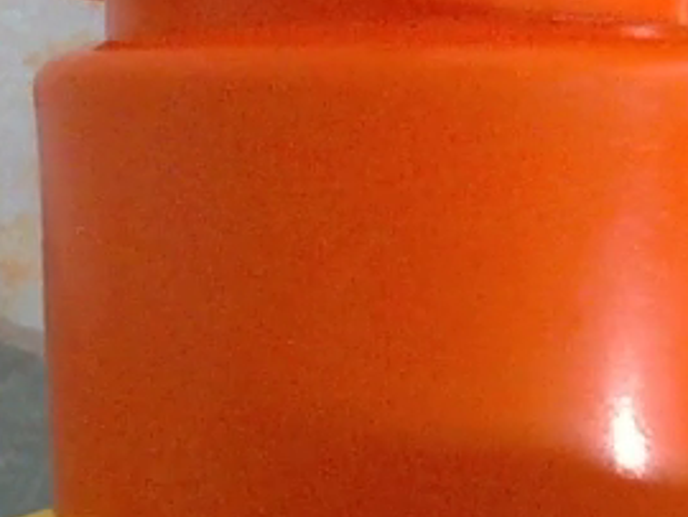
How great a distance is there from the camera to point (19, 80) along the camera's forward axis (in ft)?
2.088

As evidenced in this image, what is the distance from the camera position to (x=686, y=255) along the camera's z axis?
55 mm

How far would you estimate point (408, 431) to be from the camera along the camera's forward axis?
0.054 m

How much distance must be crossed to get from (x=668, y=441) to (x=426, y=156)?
0.022m

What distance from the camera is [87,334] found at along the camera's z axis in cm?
6.1

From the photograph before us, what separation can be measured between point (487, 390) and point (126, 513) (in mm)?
23

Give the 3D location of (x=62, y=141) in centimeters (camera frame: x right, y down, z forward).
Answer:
(-1.7, -0.7, 6.0)

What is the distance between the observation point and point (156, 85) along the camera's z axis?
5.4 centimetres

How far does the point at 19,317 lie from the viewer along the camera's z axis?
2.263 ft

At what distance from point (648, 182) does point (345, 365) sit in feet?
0.062

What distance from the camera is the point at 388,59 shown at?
0.051 metres

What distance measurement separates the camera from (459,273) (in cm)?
5.2

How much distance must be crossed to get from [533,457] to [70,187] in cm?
3.1

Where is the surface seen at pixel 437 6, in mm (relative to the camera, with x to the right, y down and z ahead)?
(5, -14, 54)

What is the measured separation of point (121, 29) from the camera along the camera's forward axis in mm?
62

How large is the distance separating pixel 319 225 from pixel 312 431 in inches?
0.44

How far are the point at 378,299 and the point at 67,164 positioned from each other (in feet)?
0.068

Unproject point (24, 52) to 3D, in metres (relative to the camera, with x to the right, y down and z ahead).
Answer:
(-0.198, -0.129, 0.630)
